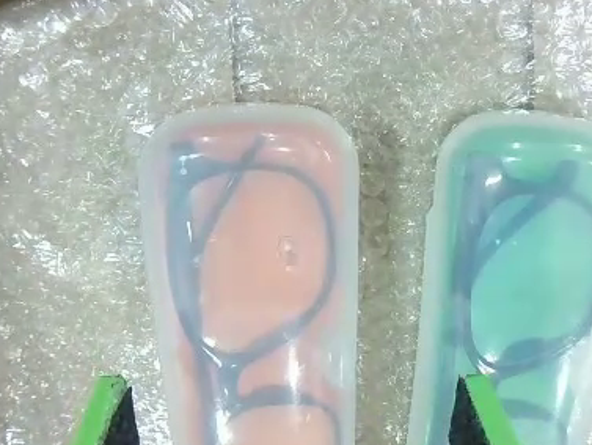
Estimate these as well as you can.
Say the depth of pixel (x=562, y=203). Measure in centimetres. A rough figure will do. 15 cm.
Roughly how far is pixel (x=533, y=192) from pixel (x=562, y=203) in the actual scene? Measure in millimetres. 10 mm.
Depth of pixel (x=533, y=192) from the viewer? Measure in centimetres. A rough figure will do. 15 cm.
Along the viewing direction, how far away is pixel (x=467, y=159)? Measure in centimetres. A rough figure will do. 15 cm.
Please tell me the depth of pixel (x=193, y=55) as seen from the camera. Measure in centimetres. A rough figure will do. 17 cm.
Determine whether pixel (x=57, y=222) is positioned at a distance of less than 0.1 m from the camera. No.
